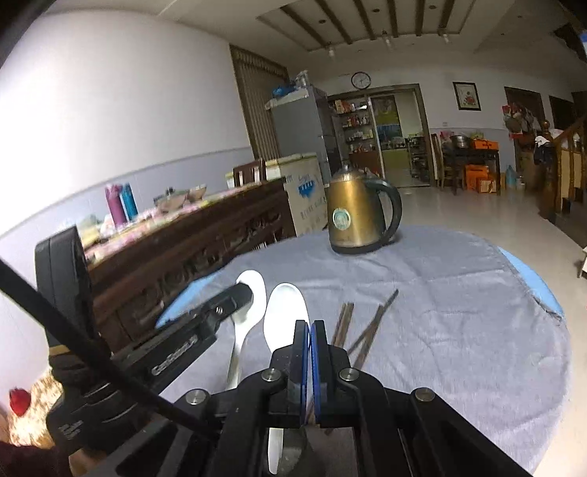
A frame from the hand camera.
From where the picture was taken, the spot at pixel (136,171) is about 1.391 meters away.
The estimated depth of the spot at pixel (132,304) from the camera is 0.477 meters.
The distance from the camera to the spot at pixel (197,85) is 1.870 meters.
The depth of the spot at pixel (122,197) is 1.060 meters.
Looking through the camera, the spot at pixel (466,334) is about 0.272 meters away.
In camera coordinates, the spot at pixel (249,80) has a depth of 2.612 meters.
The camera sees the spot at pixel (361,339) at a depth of 0.337 meters.
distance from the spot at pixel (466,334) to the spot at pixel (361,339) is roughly 0.168 meters
